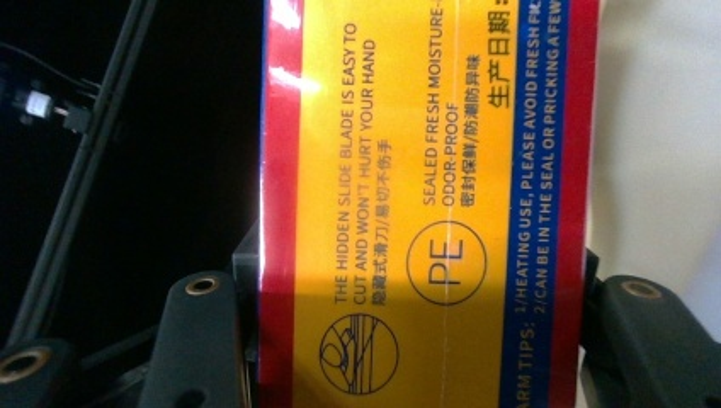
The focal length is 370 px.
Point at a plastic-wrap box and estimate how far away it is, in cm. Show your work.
Location: (425, 204)
Opposite edges: (262, 204), (585, 204)
Size in pixels = 585 - 262 = 323 px
True size ≈ 5.8 cm
Distance from the camera = focal length × true size / size in pixels = 370 × 5.8 / 323 = 6.6 cm
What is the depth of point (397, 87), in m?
0.06
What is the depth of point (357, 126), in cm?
6.5
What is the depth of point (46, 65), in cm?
58.9
